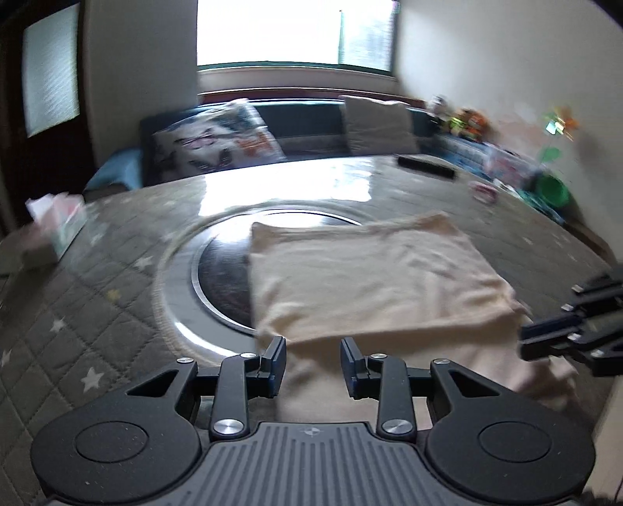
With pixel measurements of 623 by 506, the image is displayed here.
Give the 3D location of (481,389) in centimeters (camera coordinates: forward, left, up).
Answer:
(7.4, -5.2, -3.6)

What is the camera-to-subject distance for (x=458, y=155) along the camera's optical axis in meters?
1.98

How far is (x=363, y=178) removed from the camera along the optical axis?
54.5cm

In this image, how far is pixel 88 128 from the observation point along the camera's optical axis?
1.25 metres

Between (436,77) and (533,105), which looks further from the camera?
(436,77)

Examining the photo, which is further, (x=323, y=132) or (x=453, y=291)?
(x=323, y=132)

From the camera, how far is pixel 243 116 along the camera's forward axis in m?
1.45

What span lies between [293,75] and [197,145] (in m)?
1.44

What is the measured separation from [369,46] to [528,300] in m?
3.14

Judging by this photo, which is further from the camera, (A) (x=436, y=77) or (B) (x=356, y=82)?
(B) (x=356, y=82)

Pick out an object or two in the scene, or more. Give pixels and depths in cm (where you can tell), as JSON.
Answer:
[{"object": "tissue box", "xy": [54, 226]}, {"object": "remote", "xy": [425, 165], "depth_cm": 64.3}, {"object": "grey quilted star cover", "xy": [78, 311], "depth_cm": 23.0}, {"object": "cream garment", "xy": [369, 280], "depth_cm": 29.3}]

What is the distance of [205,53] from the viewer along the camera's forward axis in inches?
71.86

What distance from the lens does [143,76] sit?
4.068ft

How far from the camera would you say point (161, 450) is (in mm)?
46

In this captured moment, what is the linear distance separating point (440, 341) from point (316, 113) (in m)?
1.93

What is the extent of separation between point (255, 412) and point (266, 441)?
13.9 centimetres

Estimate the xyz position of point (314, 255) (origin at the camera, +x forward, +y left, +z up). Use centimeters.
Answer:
(32.5, -0.1, 2.1)

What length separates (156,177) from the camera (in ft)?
4.43
